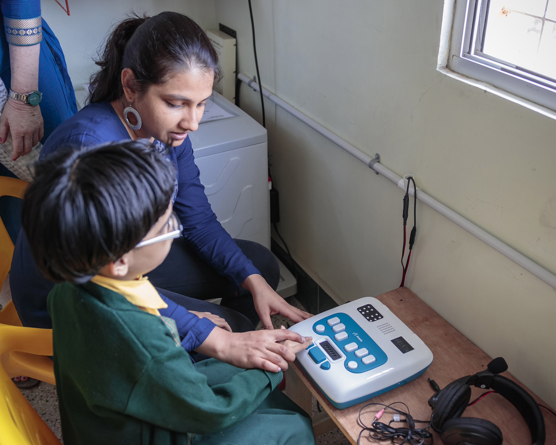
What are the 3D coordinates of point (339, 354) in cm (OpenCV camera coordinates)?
(13, 27, 98)

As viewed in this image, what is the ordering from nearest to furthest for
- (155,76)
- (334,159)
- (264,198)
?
(155,76), (334,159), (264,198)

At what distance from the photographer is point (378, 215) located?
4.30 feet

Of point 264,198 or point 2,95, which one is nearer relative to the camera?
point 2,95

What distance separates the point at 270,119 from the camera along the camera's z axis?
5.80ft

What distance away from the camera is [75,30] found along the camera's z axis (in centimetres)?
182

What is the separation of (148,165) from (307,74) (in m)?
0.92

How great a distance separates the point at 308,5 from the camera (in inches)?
53.5

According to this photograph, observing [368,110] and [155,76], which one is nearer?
[155,76]

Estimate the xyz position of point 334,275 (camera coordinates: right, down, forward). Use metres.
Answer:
(0.20, 0.18, 1.65)

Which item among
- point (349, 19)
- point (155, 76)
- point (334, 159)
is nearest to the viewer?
point (155, 76)

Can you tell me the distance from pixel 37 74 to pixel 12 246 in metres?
0.45

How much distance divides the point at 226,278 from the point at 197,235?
0.14 metres

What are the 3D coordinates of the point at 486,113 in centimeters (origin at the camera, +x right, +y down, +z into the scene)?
(39, -20, 90)

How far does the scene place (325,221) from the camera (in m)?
1.61

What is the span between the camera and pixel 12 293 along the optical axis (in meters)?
1.09

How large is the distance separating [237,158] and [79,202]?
1.01 meters

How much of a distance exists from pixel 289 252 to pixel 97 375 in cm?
127

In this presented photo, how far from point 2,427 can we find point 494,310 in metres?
0.93

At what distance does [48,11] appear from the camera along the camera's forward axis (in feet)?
5.75

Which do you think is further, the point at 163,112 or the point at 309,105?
the point at 309,105

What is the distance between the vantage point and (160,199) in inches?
26.0

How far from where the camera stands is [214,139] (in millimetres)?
1543
